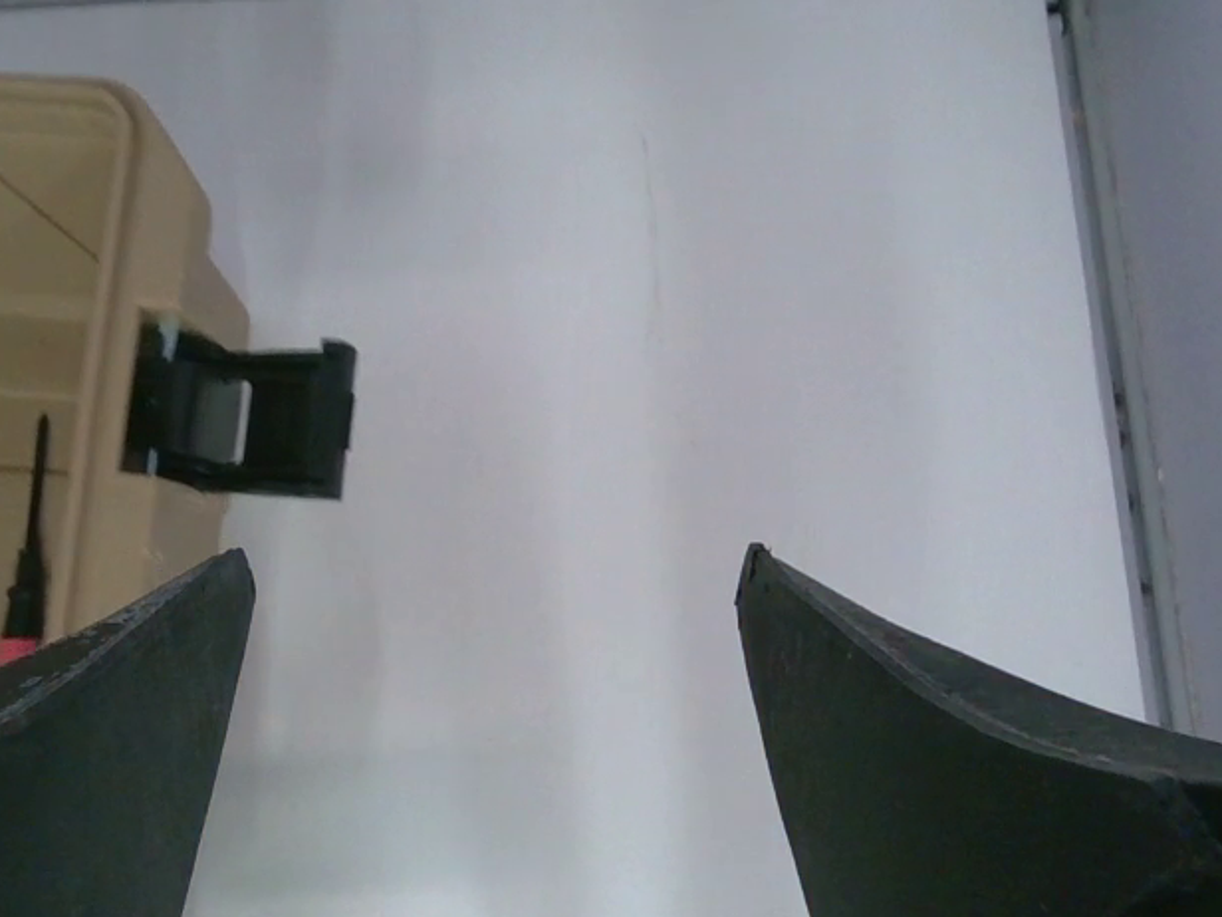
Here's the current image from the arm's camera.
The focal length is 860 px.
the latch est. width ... 65 mm
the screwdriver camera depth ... 403 mm
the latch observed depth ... 292 mm
